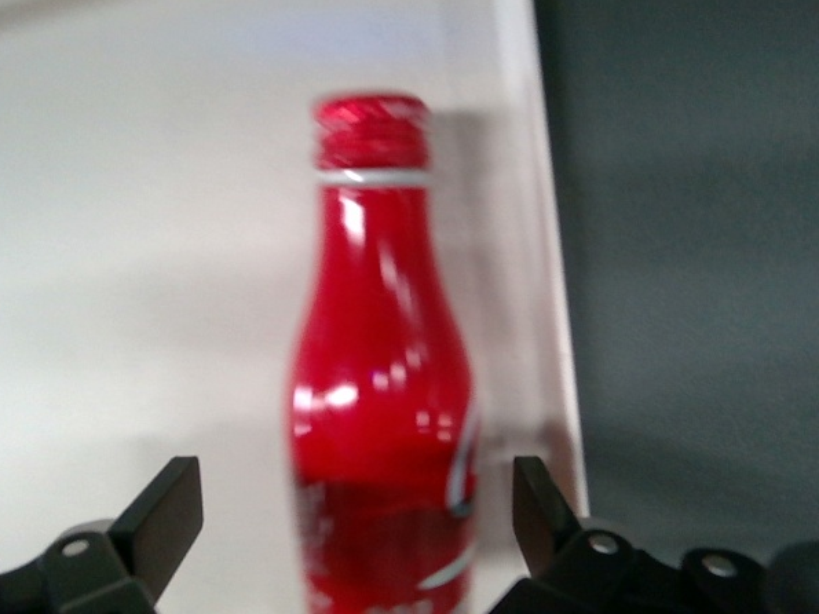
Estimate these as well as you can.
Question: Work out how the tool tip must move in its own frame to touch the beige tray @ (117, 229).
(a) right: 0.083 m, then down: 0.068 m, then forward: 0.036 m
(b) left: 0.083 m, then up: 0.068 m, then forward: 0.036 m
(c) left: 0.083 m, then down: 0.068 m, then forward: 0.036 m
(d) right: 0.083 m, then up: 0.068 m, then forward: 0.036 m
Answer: (b) left: 0.083 m, then up: 0.068 m, then forward: 0.036 m

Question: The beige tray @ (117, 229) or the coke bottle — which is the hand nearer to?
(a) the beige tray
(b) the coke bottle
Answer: (b) the coke bottle

